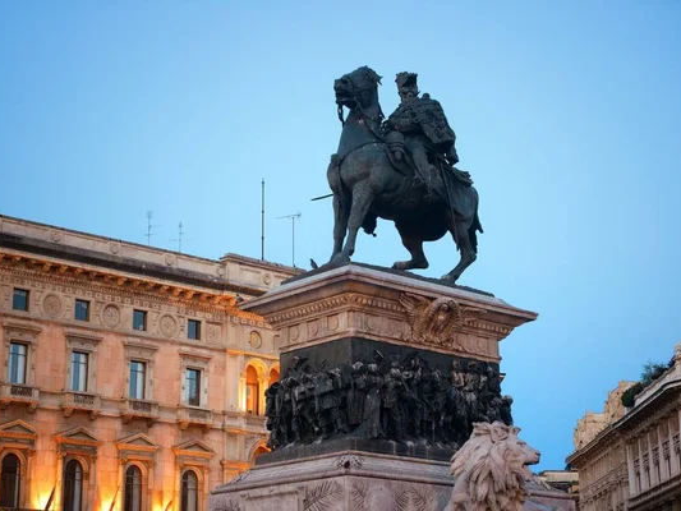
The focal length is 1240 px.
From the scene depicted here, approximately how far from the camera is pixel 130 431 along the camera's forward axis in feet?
168

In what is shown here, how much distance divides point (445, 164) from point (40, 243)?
35021mm

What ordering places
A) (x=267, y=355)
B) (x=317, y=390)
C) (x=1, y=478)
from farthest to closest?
(x=267, y=355)
(x=1, y=478)
(x=317, y=390)

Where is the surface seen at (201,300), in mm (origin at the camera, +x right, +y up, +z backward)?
(-6091, -1984, -54219)

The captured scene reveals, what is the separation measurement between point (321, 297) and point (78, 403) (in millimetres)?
35936

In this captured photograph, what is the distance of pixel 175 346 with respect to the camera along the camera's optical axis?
2094 inches

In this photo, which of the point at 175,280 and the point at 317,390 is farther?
the point at 175,280

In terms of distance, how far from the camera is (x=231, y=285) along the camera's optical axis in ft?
180

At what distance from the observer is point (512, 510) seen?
1364 cm

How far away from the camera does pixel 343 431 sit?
49.3ft

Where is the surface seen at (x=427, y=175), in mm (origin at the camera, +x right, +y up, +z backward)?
(1176, 1081, -16811)

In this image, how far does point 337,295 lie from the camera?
15.4 meters

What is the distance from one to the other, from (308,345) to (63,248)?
3624 cm

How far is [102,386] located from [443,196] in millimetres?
35970

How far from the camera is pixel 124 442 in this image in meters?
50.6

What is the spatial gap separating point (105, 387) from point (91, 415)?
1.39m

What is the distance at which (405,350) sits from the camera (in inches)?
620

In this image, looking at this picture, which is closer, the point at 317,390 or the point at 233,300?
the point at 317,390

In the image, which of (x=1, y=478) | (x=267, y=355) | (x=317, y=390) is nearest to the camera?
(x=317, y=390)

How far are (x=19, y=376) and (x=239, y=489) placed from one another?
115 feet

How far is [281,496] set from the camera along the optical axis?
15.0 m

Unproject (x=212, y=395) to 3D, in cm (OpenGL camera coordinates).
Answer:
(-557, -609, -5401)

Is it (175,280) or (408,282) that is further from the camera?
(175,280)
